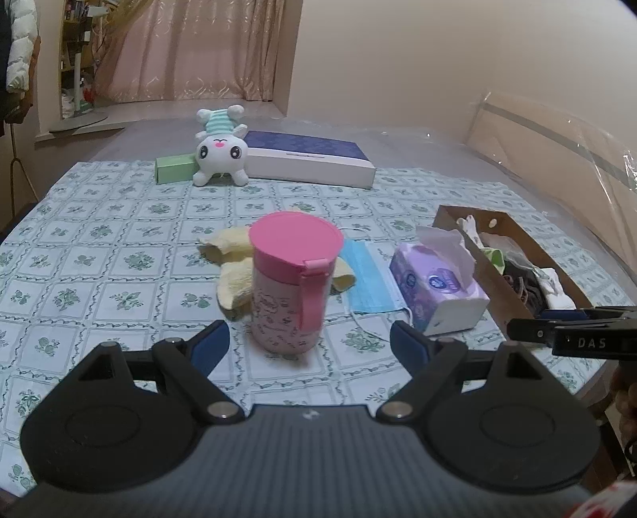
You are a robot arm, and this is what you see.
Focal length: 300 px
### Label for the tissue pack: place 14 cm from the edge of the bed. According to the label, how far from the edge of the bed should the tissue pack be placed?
14 cm

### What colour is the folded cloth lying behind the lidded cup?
The folded cloth is pale yellow.

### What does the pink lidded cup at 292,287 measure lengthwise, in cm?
approx. 16.4 centimetres

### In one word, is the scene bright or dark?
Bright

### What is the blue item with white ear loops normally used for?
Covering the nose and mouth

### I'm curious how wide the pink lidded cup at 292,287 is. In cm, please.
approx. 7.7 centimetres

